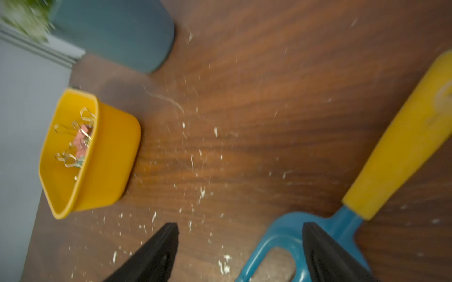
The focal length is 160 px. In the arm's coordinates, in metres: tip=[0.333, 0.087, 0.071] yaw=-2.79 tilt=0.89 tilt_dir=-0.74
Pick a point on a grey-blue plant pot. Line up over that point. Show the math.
Grey-blue plant pot: pixel (124, 30)
Spot straight below the gripper: (263, 221)
Gap right in the image ~ -0.153 m
Gap up in the image ~ 0.211 m
Image right, in the arm's axes = (cos(yaw), sin(yaw)) = (cos(-2.79), sin(-2.79)) = (-0.939, -0.344)
Image up, in the arm's axes = (-sin(yaw), cos(yaw)) = (0.344, -0.939)
Move = gap right * image right + gap up * image up = -0.153 * (-0.939, -0.344) + 0.211 * (0.344, -0.939) = (0.216, -0.145) m
Target = tip + move = (0.333, 0.087) + (0.216, -0.145) = (0.549, -0.058) m
Length of the move = sqrt(0.216**2 + (-0.145)**2) = 0.260 m
Lined up already (within 0.02 m)? 0.260 >= 0.02, so no
